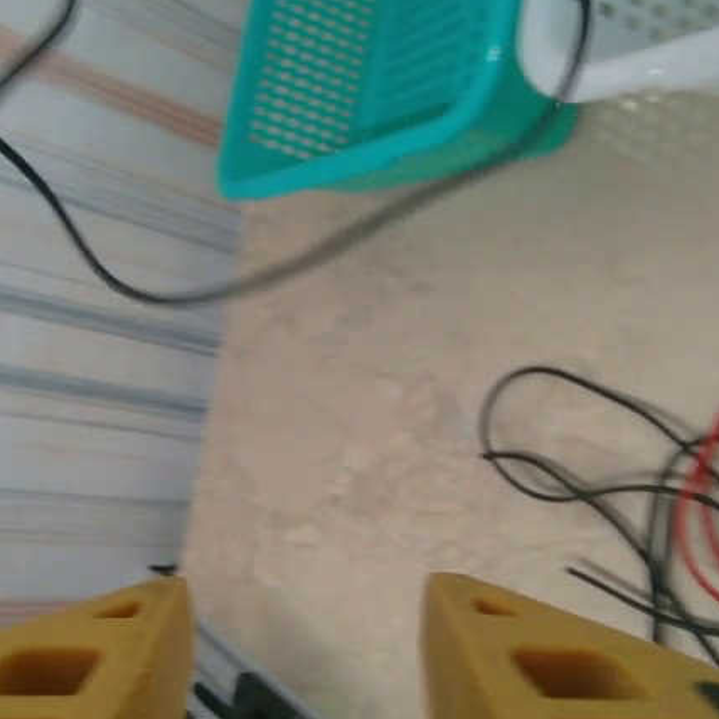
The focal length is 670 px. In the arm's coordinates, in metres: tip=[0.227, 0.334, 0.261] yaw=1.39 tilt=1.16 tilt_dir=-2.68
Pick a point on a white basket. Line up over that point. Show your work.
White basket: at (718, 31)
Where the gripper would land: right of the image
Offset right in the image ≈ 0.028 m (measured in the arm's xy plane; from this camera angle, the point appears left of the landing spot)
Offset up in the image ≈ 0.168 m
Image right, in the arm's axes = (cos(yaw), sin(yaw)) = (cos(1.39), sin(1.39)) = (0.180, 0.984)
Image up, in the arm's axes = (-sin(yaw), cos(yaw)) = (-0.984, 0.180)
Move = offset right * image right + offset up * image up = 0.028 * (0.180, 0.984) + 0.168 * (-0.984, 0.180) = (-0.160, 0.058) m
New position = tip + move = (0.227, 0.334) + (-0.160, 0.058) = (0.067, 0.392) m
Distance to move = sqrt((-0.160)^2 + 0.058^2) = 0.170 m
Lined up already (within 0.02 m)? 0.170 >= 0.02, so no
